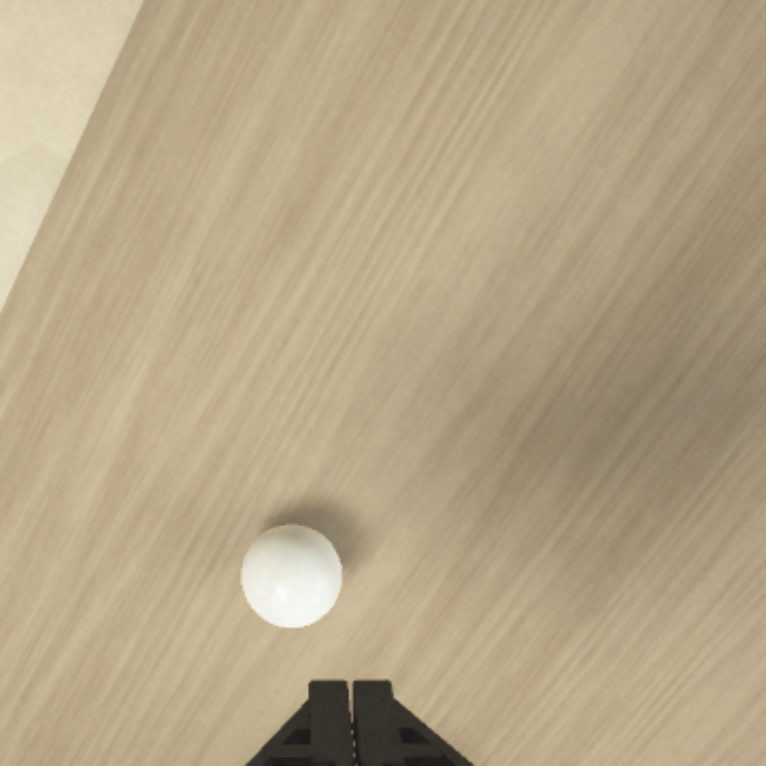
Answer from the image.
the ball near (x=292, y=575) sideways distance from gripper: 11 mm left
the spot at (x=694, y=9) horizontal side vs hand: right
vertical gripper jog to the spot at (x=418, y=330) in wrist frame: 50 mm up
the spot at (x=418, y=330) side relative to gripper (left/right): right
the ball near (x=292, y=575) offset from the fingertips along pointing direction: 53 mm
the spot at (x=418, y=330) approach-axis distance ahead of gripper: 78 mm
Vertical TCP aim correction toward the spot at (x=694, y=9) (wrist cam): up
